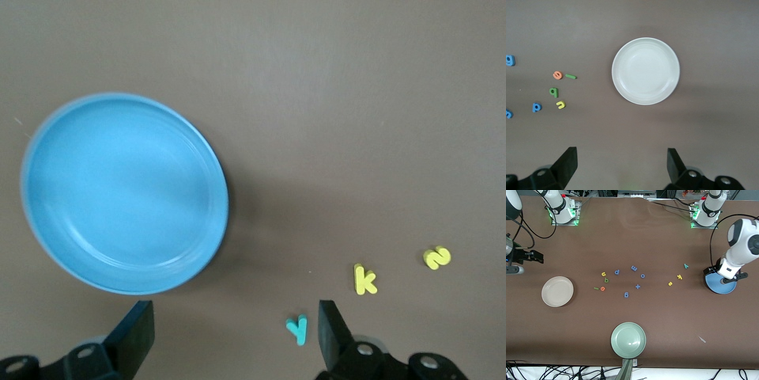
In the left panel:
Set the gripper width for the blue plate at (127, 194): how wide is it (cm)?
Approximately 20.0 centimeters

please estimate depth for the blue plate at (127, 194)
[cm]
Approximately 31.1 centimeters

